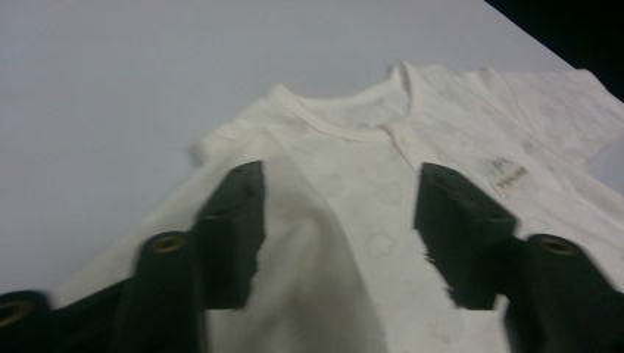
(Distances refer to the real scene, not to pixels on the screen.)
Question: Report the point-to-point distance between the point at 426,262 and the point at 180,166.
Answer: 12.9 cm.

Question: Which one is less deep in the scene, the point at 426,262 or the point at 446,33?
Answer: The point at 426,262.

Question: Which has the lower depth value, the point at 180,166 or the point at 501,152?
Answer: The point at 180,166.

